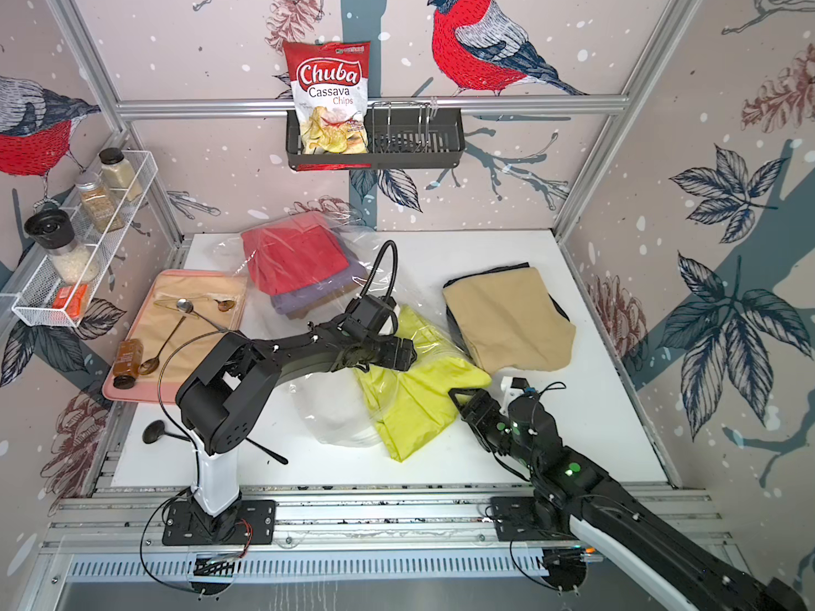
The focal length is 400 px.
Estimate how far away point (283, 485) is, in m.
0.81
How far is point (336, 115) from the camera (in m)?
0.85
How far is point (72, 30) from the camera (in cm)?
80.2
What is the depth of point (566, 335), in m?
0.93
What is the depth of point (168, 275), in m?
1.14
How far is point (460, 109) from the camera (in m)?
0.92
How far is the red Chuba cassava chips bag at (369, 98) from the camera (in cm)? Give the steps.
True size ≈ 22.8 cm
Opposite edges: (367, 153), (371, 42)
Apparent size = √((371 - 367)² + (153 - 42)²) = 111 px
Depth = focal length × true size / apparent size = 400 × 22.8 / 111 = 82.2 cm
